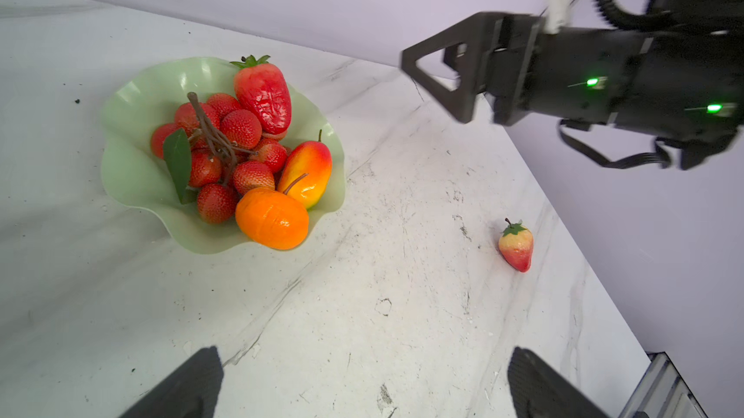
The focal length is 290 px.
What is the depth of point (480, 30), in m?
0.190
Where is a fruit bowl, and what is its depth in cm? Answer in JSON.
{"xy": [132, 124], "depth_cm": 27.1}
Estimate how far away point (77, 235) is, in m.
0.251
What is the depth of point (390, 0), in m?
0.561
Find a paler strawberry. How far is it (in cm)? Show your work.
Pixel: (517, 246)
Endpoints: (510, 265), (523, 225)
Span in the image = √((523 − 510)² + (265 − 225)²) = 42 px
Physical span ≈ 6.7 cm
Distance = focal length × physical span / span in the image = 290 × 6.7 / 42 = 46.3 cm
